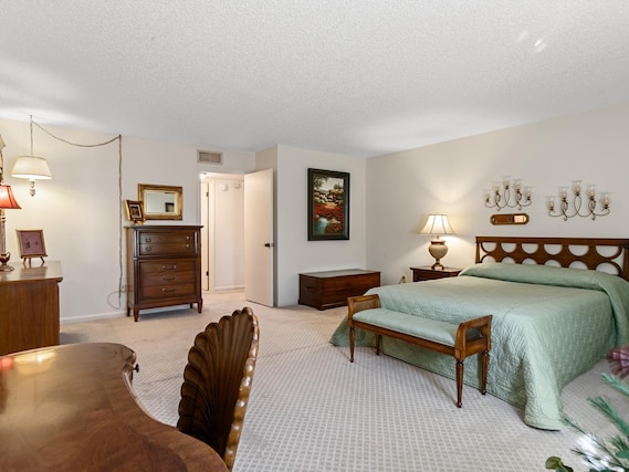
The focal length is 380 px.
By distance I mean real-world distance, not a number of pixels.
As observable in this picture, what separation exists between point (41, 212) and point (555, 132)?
592 cm

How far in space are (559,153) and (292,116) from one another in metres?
2.94

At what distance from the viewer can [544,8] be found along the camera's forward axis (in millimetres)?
2109

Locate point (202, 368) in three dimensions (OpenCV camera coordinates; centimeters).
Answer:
(-36, 43, 121)

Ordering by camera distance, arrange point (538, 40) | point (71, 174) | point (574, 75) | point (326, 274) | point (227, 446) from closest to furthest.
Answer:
point (227, 446) → point (538, 40) → point (574, 75) → point (71, 174) → point (326, 274)

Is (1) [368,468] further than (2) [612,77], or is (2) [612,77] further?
(2) [612,77]

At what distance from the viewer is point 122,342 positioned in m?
3.86

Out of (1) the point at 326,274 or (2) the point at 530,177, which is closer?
(2) the point at 530,177

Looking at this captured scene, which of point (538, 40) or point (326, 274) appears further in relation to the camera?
point (326, 274)

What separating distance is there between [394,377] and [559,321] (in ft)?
4.08

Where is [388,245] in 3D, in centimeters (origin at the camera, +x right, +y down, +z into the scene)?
(120, 16, 608)

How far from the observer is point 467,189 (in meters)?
4.95

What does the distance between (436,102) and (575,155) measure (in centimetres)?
167

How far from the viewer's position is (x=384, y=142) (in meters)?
5.27

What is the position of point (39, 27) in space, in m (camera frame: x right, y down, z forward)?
(-1.69, -1.29, 2.33)

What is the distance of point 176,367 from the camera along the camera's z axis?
10.3ft

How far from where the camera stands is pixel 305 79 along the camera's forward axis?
310cm

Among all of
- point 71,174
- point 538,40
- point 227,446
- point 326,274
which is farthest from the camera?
point 326,274

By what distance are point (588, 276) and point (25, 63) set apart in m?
4.91

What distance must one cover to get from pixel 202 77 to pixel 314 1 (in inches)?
53.8

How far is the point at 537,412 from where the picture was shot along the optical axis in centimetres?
217

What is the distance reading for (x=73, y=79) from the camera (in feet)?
10.2

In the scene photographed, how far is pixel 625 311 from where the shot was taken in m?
3.28
